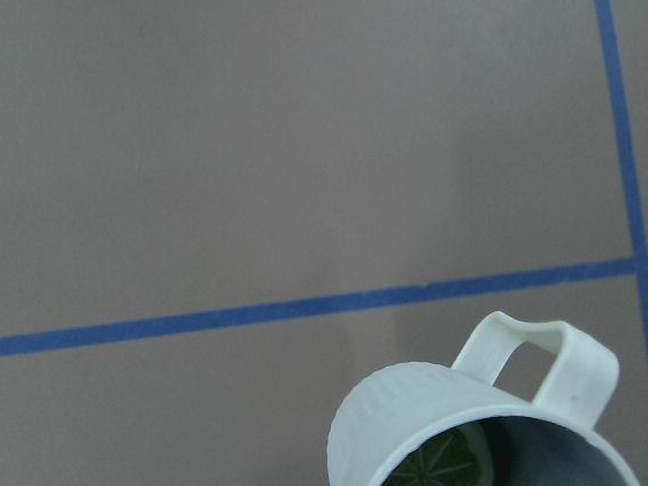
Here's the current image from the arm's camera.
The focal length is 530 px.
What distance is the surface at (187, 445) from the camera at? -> ~283 mm
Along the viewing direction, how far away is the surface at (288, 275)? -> ~297 mm
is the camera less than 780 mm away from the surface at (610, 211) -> yes
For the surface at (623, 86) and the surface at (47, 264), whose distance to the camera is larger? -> the surface at (623, 86)
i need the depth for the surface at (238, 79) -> ~303 mm
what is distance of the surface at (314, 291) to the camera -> ~298 mm
